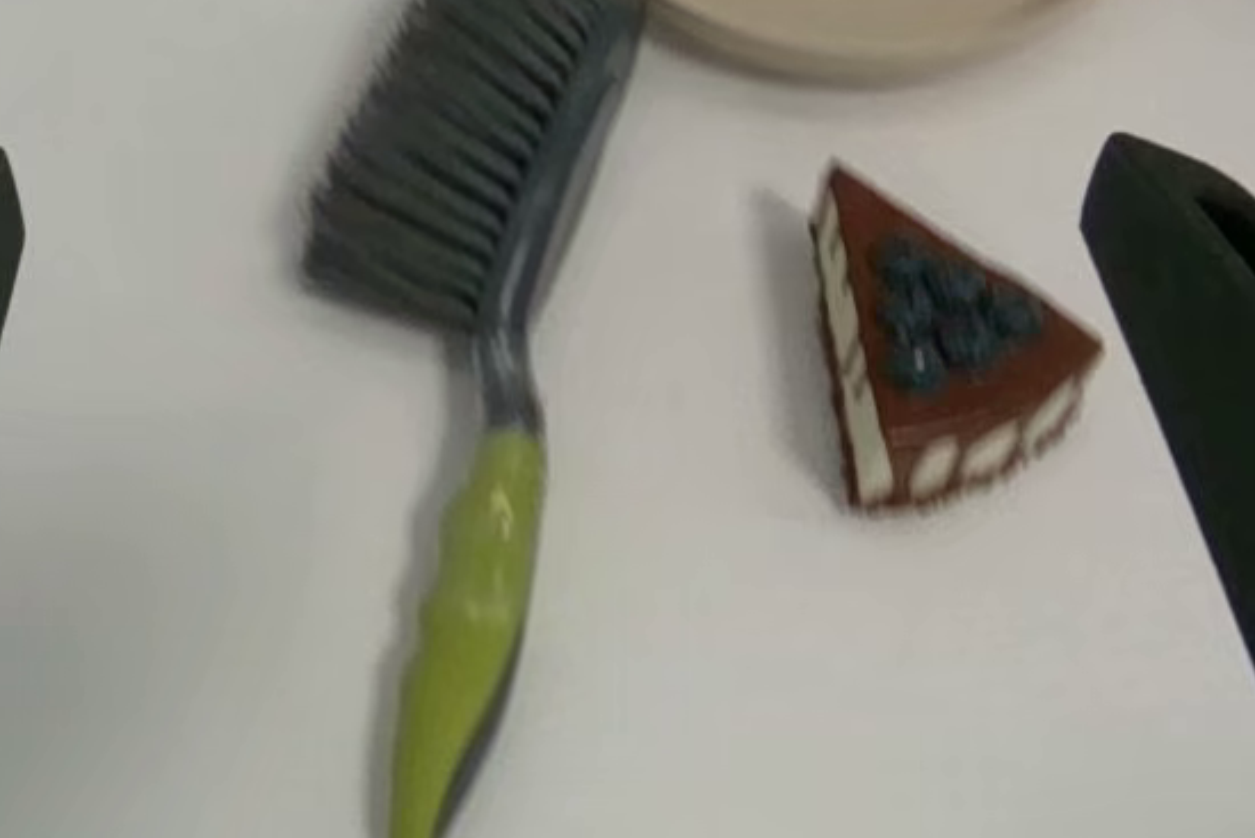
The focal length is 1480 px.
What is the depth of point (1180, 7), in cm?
49.8
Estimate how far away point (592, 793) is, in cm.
38.3
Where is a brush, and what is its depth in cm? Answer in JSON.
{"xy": [464, 154], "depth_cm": 44.0}
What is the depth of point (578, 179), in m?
0.454
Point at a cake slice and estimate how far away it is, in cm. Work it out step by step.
Pixel: (959, 359)
Edges: (844, 463), (975, 257)
Span in pixels = √((975 − 844)² + (463 − 257)²) = 244 px
Actual span ≈ 6.6 cm
Depth = focal length × actual span ÷ span in pixels = 1480 × 6.6 ÷ 244 = 40.0 cm
